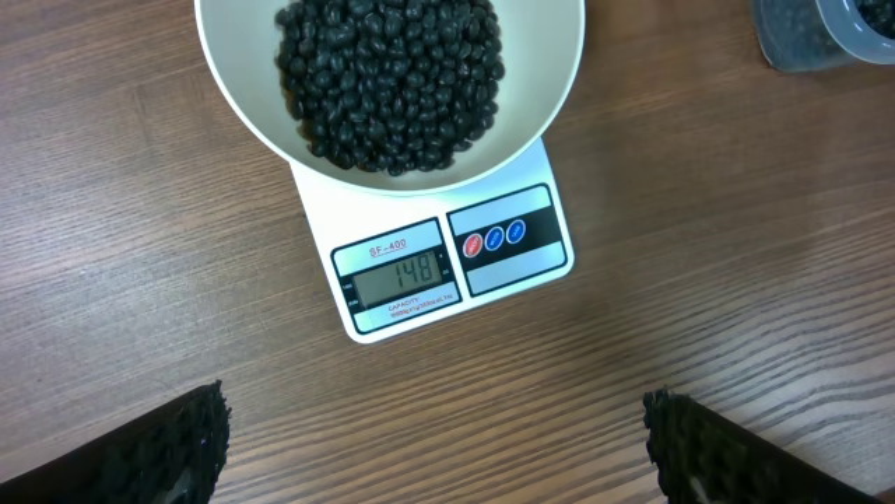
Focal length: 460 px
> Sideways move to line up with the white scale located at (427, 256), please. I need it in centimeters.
1.3 cm left, approximately.
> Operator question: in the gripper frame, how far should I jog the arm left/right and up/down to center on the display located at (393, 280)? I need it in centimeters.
It's 3.4 cm left and 6.5 cm down.
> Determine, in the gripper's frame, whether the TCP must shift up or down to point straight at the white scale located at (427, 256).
It's down.
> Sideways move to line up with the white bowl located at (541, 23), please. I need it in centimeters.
4.8 cm right, approximately.
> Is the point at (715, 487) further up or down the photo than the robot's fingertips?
In the photo, the point at (715, 487) appears further down.
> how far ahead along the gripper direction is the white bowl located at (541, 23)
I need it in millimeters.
The white bowl located at (541, 23): 192 mm.
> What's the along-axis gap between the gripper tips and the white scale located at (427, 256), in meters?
Looks like 0.179 m.
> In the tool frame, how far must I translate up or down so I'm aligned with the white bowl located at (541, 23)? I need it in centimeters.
Go 7.6 cm up.
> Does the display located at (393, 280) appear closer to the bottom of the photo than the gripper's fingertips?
No.
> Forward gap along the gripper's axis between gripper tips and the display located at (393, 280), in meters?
Approximately 0.171 m.
